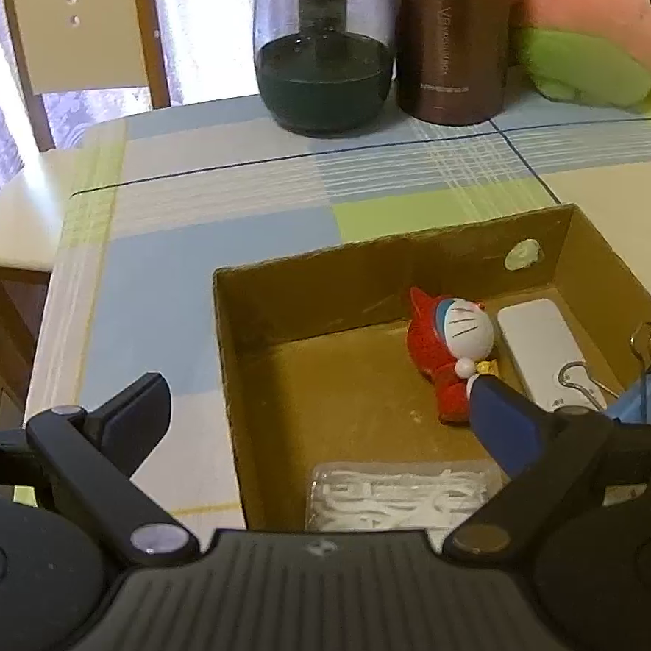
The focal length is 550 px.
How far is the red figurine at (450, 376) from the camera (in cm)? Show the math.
Actual span ≈ 6.3 cm
Opposite edges: (450, 296), (450, 423)
Span in pixels = 423 − 296 = 127 px
Distance = focal length × actual span / span in pixels = 550 × 6.3 / 127 = 27.3 cm
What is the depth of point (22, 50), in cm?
104.5
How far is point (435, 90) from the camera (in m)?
0.475
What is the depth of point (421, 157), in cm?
45.5
